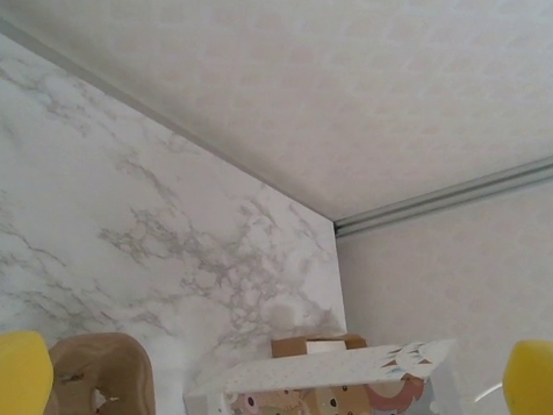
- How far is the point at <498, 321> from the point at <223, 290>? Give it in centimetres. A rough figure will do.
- 51 cm
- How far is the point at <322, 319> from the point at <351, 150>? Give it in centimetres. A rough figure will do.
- 30 cm
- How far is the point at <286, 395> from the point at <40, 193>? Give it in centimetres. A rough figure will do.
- 29 cm
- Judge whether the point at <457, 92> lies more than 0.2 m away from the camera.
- Yes
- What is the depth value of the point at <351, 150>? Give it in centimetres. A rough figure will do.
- 72 cm
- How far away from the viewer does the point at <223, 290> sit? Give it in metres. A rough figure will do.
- 0.59 m
